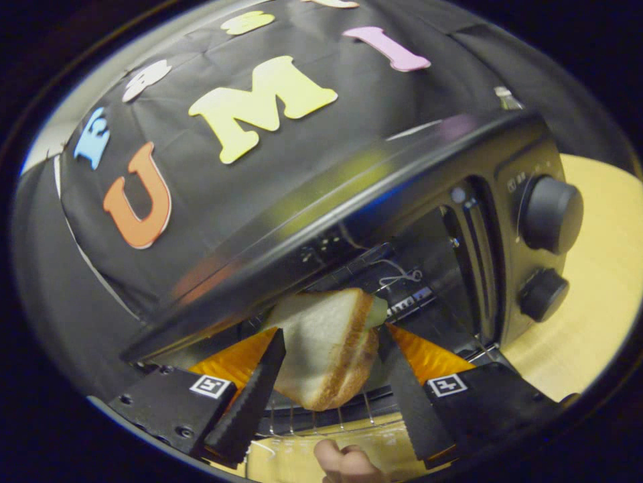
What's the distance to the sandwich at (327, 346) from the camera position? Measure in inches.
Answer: 4.7 inches.
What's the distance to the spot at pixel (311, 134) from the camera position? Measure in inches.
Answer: 18.0 inches.
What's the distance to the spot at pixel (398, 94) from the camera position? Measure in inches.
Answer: 16.6 inches.
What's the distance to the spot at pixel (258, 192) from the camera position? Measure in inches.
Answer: 19.1 inches.
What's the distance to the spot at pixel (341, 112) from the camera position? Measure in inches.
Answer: 17.4 inches.
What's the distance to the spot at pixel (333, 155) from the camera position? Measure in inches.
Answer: 18.3 inches.
